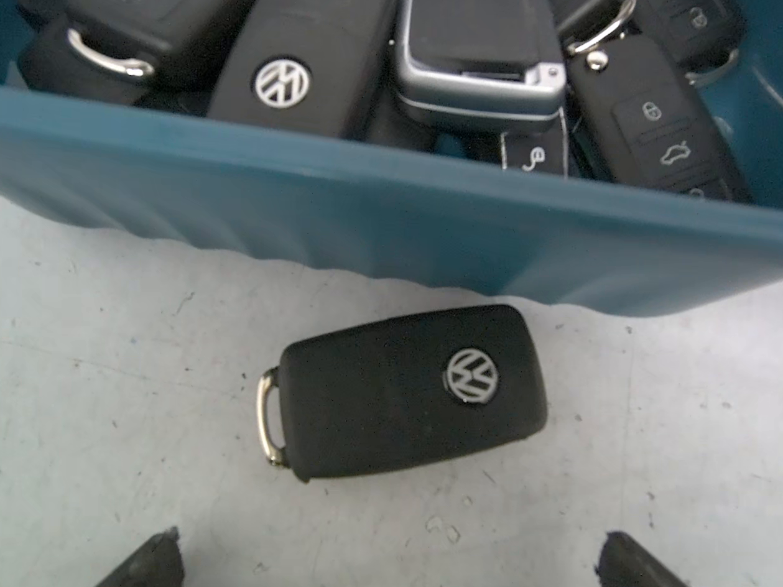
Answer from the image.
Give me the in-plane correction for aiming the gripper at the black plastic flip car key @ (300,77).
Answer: left by 1.5cm and up by 8.9cm
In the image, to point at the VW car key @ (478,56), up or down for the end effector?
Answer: up
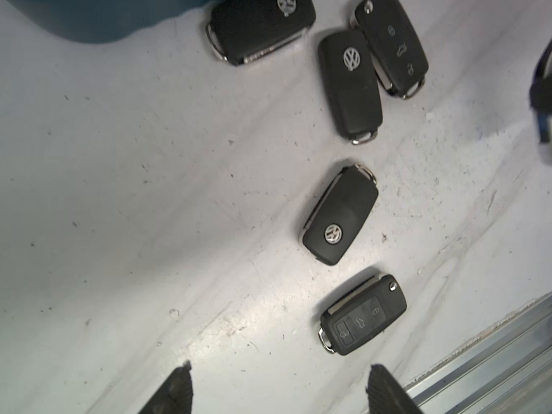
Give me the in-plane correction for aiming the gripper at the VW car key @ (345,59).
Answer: right by 5.0cm and up by 9.3cm
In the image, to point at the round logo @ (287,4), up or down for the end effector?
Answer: up
